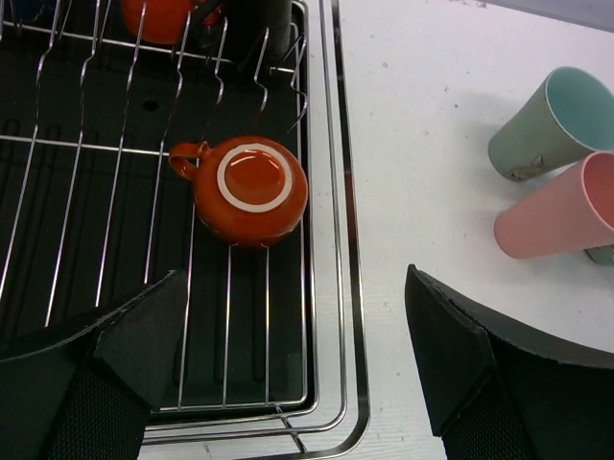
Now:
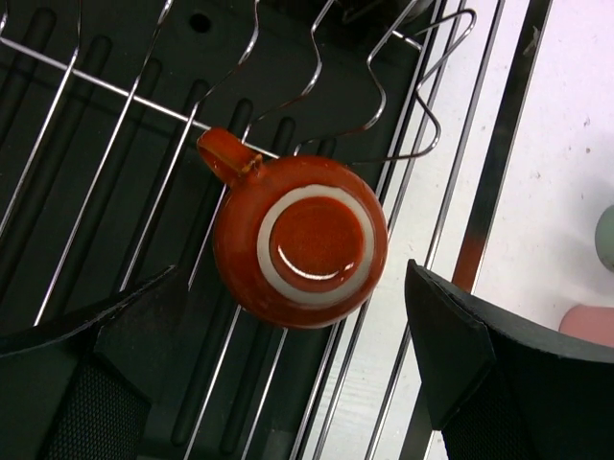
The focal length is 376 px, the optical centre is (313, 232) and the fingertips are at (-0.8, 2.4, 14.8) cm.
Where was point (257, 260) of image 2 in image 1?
[221, 195]
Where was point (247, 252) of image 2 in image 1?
[213, 193]
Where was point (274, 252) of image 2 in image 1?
[230, 187]
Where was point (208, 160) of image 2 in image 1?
[178, 169]
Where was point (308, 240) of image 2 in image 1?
[249, 176]
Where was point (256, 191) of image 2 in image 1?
[209, 160]
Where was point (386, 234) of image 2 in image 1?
[302, 172]
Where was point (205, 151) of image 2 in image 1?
[174, 159]
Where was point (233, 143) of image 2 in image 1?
[189, 146]
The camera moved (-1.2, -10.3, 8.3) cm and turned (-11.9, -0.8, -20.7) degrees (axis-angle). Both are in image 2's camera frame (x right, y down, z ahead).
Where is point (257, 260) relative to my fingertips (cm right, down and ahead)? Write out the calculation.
In image 1: (221, 195)
Lens distortion: small
Corrected for the turn = (221, 195) rotated by (11.9, 0.8, 20.7) degrees = (256, 84)
Disparity in y = 84 - 260 = -176 px
Pixels from centre = 84 - 232 = -148 px
Depth = (focal length * move down - pixels from centre * move ahead) / disparity = (376 * (-10.3) - (-148) * 8.3) / (-176) = (-3872.8 - (-1228.4)) / (-176) = -2644.4 / (-176) = 15.0 cm
Right of the camera = (x - centre x) * depth / focal length = (257 - 313) * 15.0 / 376 = -2.2 cm
Down from the camera = (y - centre y) * depth / focal length = (260 - 232) * 15.0 / 376 = 1.1 cm
From the fingertips = (right, down, depth) - fingertips = (-2.2, 1.1, 15.0) - (-0.8, 2.4, 14.8) = (-1.4, -1.3, 0.2) cm
Is that point where the fingertips would close? maybe
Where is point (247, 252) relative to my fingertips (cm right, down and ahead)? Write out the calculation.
In image 1: (213, 193)
Lens distortion: small
Corrected for the turn = (213, 193) rotated by (11.9, 0.8, 20.7) degrees = (249, 79)
Disparity in y = 79 - 252 = -173 px
Pixels from centre = 79 - 232 = -153 px
Depth = (focal length * move down - pixels from centre * move ahead) / disparity = (376 * (-10.3) - (-153) * 8.3) / (-173) = (-3872.8 - (-1269.9)) / (-173) = -2602.9 / (-173) = 15.0 cm
Right of the camera = (x - centre x) * depth / focal length = (247 - 313) * 15.0 / 376 = -2.6 cm
Down from the camera = (y - centre y) * depth / focal length = (252 - 232) * 15.0 / 376 = 0.8 cm
From the fingertips = (right, down, depth) - fingertips = (-2.6, 0.8, 15.0) - (-0.8, 2.4, 14.8) = (-1.8, -1.6, 0.2) cm
Is that point where the fingertips would close? maybe
